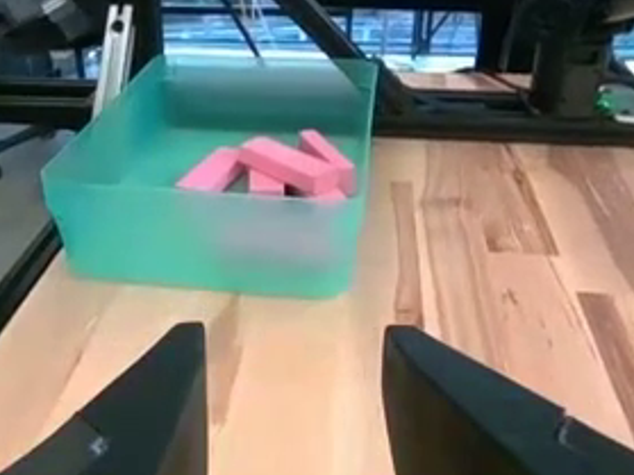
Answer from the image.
(1) Does the green tray seen at x=219, y=171 lie beyond 30 centimeters of the camera?
A) Yes
B) No
Solution: A) Yes
(2) Give the depth of pixel x=296, y=253 relative to the camera.
A) 87 centimeters
B) 41 centimeters
C) 186 centimeters
D) 396 centimeters
Solution: B) 41 centimeters
(3) Is the separation between pixel x=469, y=244 and the camera under 32 centimeters?
A) Yes
B) No
Solution: B) No
(4) I'd like the distance from the camera to pixel x=476, y=21.
A) 222 centimeters
B) 104 centimeters
Solution: B) 104 centimeters
(5) What's the spatial distance between pixel x=296, y=253 and the green tray seen at x=219, y=171?
A) 5 centimeters
B) 7 centimeters
C) 10 centimeters
D) 15 centimeters
Solution: D) 15 centimeters
(6) Camera-to-pixel x=373, y=237 range?
A) 49 centimeters
B) 77 centimeters
Solution: A) 49 centimeters
(7) Check which of pixel x=207, y=142 and pixel x=317, y=371 is farther from the camera.
A) pixel x=317, y=371
B) pixel x=207, y=142
Solution: B) pixel x=207, y=142
